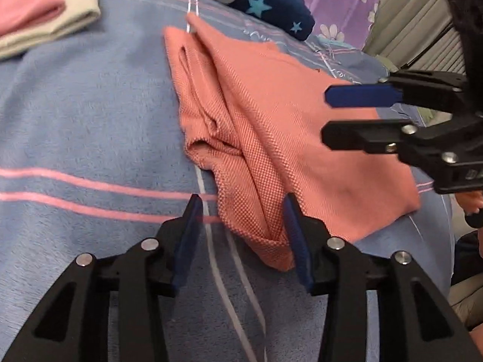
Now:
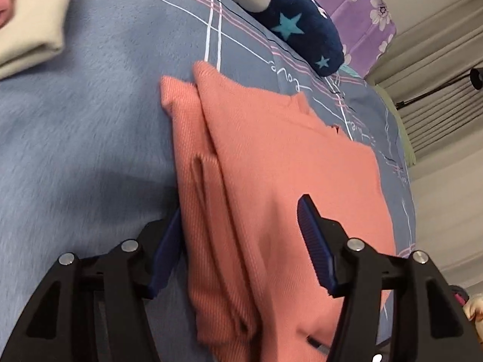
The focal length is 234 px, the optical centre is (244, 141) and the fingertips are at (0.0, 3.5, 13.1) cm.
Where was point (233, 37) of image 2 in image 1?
[209, 16]
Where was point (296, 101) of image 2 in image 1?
[266, 44]
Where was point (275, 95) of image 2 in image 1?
[246, 41]
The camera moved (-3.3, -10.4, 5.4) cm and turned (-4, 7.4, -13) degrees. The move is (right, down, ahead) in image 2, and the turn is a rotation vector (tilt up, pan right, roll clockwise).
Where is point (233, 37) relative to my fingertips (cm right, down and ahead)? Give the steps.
Match in image 1: (209, 16)
Lens distortion: too large to triangulate
Estimated depth ~ 23.1 cm
Right of the camera ~ -1.1 cm
Down from the camera ~ -11.0 cm
From the fingertips = (right, down, depth) - fingertips = (-1.1, -11.0, 23.1) - (0.0, 3.5, 13.1) = (-1.1, -14.5, 10.0) cm
Would the fingertips close on that exact spot? no
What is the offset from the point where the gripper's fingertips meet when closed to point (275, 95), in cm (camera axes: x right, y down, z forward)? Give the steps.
Match in image 1: (246, 41)
Lens distortion: too large to triangulate
Estimated depth ~ 21.7 cm
Right of the camera = (x - centre x) * depth / focal length = (275 - 244) * 21.7 / 234 = 2.9 cm
Down from the camera = (y - centre y) * depth / focal length = (95 - 141) * 21.7 / 234 = -4.3 cm
From the fingertips = (right, down, depth) - fingertips = (2.9, -4.3, 21.7) - (0.0, 3.5, 13.1) = (2.9, -7.8, 8.6) cm
Would the fingertips close on that exact spot? no
